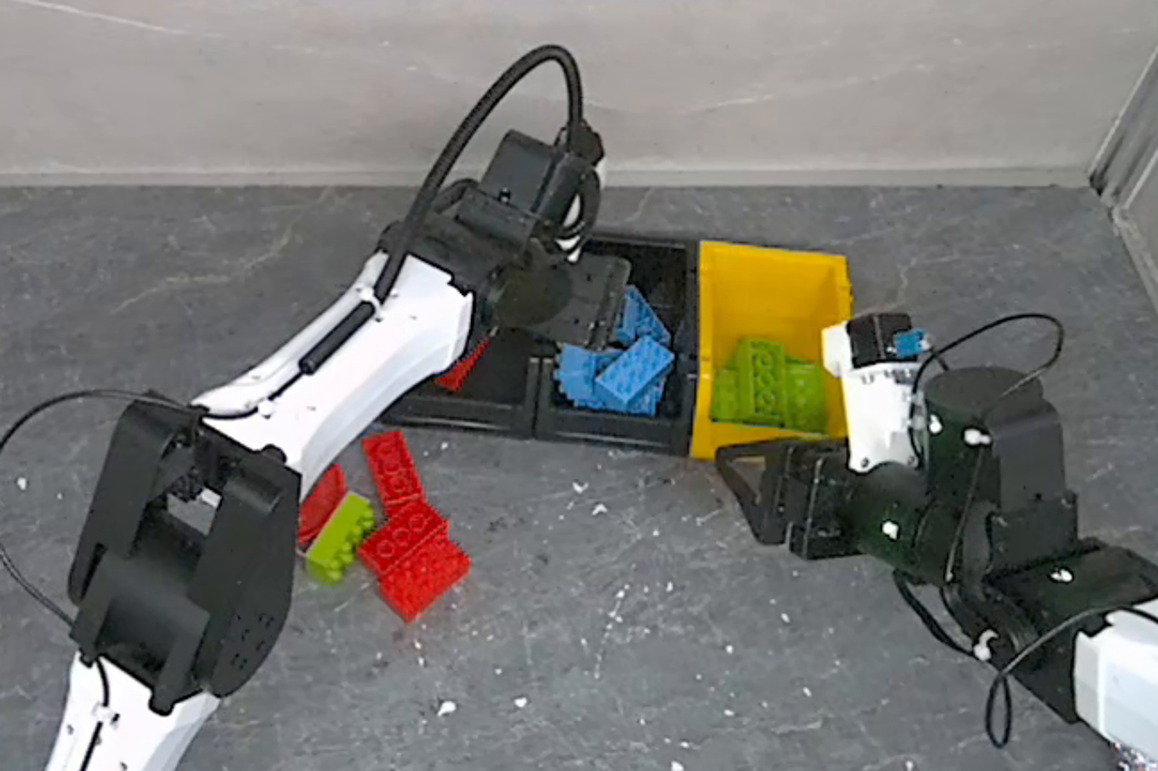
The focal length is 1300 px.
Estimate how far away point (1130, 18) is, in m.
1.133
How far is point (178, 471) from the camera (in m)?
0.640
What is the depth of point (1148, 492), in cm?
102.7
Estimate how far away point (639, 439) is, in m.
1.016
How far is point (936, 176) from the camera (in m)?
1.272
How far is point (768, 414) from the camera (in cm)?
102.7
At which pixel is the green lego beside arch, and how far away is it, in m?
(348, 526), 0.971 m
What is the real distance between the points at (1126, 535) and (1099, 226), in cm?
34.5
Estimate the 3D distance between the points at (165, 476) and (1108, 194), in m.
1.016
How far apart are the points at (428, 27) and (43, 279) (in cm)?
40.7
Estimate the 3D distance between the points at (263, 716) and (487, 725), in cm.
15.5
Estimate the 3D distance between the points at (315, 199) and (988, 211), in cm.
62.9
